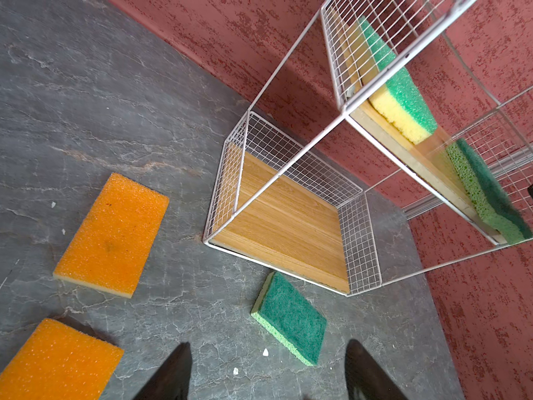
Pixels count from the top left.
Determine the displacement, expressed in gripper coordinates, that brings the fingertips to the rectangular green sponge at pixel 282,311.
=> Right 23 mm / down 178 mm / forward 188 mm
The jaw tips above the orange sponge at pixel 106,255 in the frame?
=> No
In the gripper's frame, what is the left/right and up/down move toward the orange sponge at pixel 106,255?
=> Left 157 mm / down 53 mm
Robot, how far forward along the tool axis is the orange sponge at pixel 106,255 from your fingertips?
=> ~139 mm
